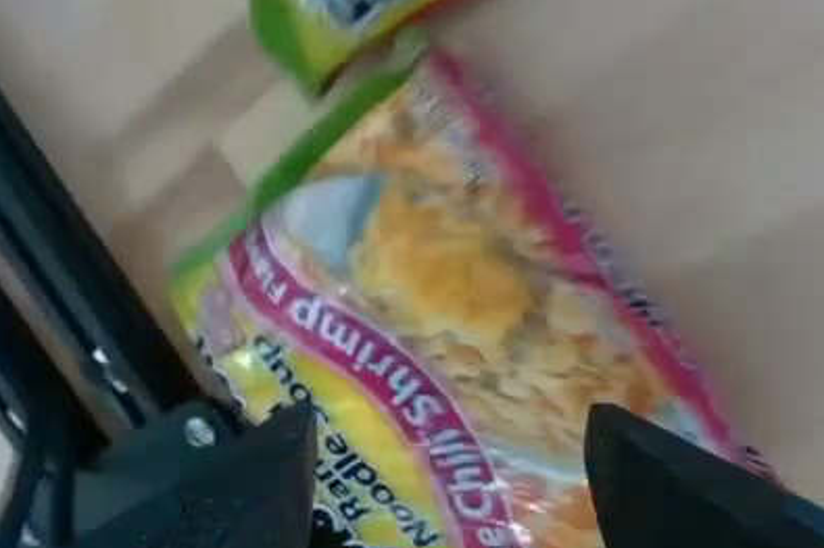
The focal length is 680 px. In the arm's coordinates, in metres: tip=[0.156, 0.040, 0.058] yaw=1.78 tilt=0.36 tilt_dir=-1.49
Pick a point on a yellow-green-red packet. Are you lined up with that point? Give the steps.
Yellow-green-red packet: at (485, 346)
Spot straight below the gripper: (493, 358)
Offset right in the picture ≈ -0.002 m
Offset up in the picture ≈ 0.002 m
Picture right, in the arm's axes = (cos(yaw), sin(yaw)) = (cos(1.78), sin(1.78)) = (-0.208, 0.978)
Picture up, in the arm's axes = (-sin(yaw), cos(yaw)) = (-0.978, -0.208)
Move = offset right × picture right + offset up × picture up = -0.002 × (-0.208, 0.978) + 0.002 × (-0.978, -0.208) = (-0.002, -0.002) m
New position = tip + move = (0.156, 0.040) + (-0.002, -0.002) = (0.154, 0.038) m
Length of the move = √((-0.002)² + (-0.002)²) = 0.003 m
Lined up (within 0.02 m)? 0.003 < 0.02, so yes
